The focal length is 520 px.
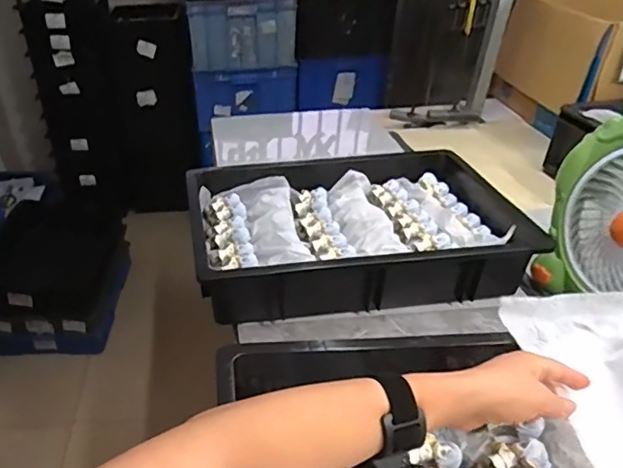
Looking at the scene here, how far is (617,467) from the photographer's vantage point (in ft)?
1.433

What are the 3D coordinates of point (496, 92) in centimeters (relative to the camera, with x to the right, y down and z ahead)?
(43.6, -33.1, 142.3)

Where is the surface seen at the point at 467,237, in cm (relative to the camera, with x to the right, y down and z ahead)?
(20.2, 1.0, 74.7)

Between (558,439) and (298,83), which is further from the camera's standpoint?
(298,83)

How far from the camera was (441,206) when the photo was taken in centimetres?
83.7

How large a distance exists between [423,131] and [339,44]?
44.54 inches

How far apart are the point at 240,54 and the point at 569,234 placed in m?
1.837

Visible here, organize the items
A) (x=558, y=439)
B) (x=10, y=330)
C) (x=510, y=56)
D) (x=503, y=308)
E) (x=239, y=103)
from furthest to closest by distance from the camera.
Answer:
1. (x=239, y=103)
2. (x=10, y=330)
3. (x=510, y=56)
4. (x=503, y=308)
5. (x=558, y=439)

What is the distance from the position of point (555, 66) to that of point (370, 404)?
44.53 inches

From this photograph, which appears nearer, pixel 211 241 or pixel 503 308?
pixel 503 308

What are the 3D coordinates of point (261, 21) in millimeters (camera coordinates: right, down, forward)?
(-211, -809, 2165)

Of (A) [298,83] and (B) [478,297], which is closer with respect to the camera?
(B) [478,297]

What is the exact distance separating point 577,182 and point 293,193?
0.385 m

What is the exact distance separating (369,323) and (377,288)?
0.052 meters

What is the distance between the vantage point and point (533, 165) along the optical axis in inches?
43.09

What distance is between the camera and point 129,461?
0.265 metres

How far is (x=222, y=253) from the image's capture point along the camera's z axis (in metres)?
0.727

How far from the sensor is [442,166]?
35.95 inches

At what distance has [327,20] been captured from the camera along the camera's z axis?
85.86 inches

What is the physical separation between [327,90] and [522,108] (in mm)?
1180

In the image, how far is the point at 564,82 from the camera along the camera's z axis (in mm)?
1270

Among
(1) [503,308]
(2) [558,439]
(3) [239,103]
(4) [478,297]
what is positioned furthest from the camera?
(3) [239,103]

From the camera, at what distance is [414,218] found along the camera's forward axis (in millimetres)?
809
